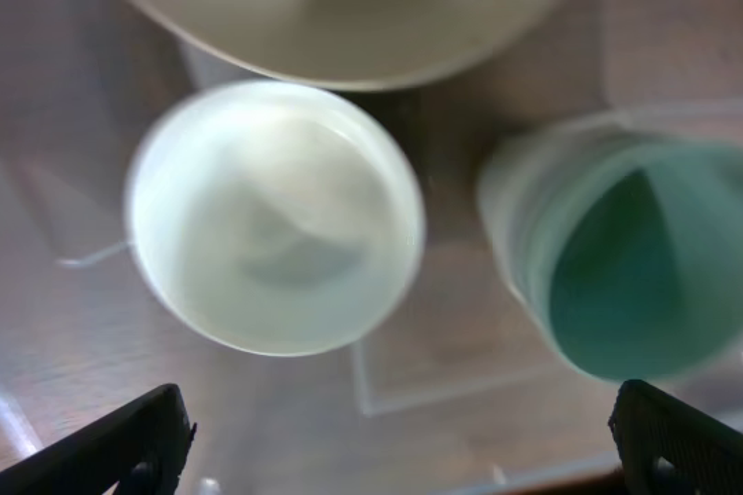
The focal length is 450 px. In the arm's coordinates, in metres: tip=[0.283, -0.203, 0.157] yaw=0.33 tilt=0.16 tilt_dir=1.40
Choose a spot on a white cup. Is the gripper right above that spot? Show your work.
White cup: pixel (277, 222)
Where the gripper would land: (385, 244)
Gap right in the picture ≈ -0.052 m
Gap up in the picture ≈ 0.006 m
Picture right, in the arm's axes = (cos(yaw), sin(yaw)) = (cos(0.33), sin(0.33)) = (0.946, 0.324)
Picture up, in the arm's axes = (-sin(yaw), cos(yaw)) = (-0.324, 0.946)
Move = gap right · picture right + gap up · picture up = -0.052 · (0.946, 0.324) + 0.006 · (-0.324, 0.946) = (-0.051, -0.011) m
New position = tip + move = (0.283, -0.203) + (-0.051, -0.011) = (0.232, -0.214) m
Length of the move = √((-0.051)² + (-0.011)²) = 0.052 m
Lined up (within 0.02 m)? 0.052 ≥ 0.02, so no
